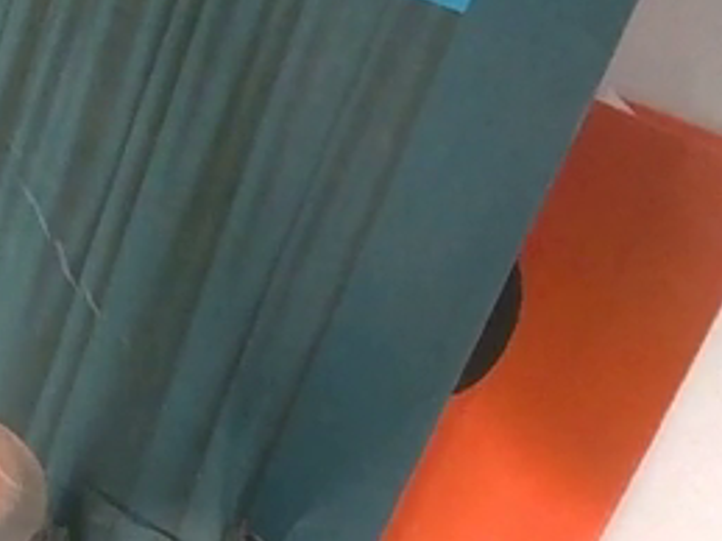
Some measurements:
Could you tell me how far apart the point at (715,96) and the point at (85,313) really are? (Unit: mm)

100 mm.

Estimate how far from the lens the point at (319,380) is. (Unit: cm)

15.9 cm.

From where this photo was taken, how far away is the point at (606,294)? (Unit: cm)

16.4 cm.

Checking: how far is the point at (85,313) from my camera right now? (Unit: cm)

15.0 cm.

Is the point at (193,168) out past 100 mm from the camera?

Yes.

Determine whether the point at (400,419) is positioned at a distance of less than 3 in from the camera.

No.

